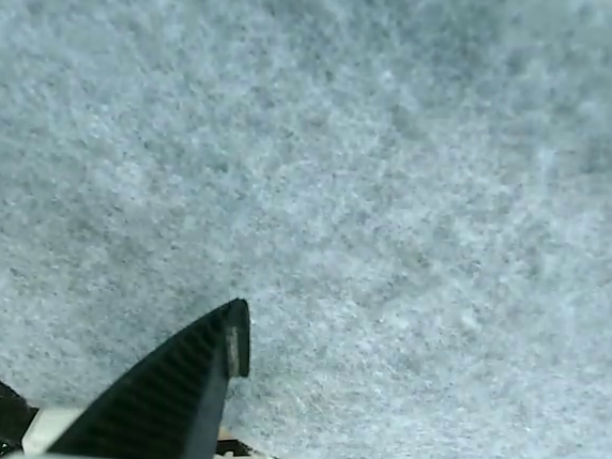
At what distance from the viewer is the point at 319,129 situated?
11.8 cm

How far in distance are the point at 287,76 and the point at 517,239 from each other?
0.07 meters

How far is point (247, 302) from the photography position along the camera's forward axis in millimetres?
152

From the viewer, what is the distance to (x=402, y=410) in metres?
0.18

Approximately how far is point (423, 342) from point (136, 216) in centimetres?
9.7

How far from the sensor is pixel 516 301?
0.475 ft

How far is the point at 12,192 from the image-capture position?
135 millimetres

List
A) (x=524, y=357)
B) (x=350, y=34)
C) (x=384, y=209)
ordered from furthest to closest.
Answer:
(x=524, y=357) → (x=384, y=209) → (x=350, y=34)

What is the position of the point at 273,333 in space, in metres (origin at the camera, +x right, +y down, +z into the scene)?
(-0.011, 0.034, 0.160)

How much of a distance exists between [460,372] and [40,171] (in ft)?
0.47

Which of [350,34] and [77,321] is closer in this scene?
[350,34]

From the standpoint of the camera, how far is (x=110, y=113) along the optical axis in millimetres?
120

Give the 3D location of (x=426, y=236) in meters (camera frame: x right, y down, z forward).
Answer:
(0.033, 0.002, 0.134)

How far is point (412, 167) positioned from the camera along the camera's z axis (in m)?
0.12

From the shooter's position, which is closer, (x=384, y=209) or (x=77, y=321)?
(x=384, y=209)

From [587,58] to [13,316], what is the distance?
183 mm

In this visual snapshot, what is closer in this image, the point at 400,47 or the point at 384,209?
the point at 400,47

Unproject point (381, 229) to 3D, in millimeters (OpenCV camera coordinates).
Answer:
(21, 0, 134)

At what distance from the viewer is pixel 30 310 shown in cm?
16.3

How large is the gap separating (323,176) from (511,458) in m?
0.14

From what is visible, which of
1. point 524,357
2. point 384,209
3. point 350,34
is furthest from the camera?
point 524,357

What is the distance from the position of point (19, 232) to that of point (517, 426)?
18.0 centimetres

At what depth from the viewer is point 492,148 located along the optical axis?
0.12 m
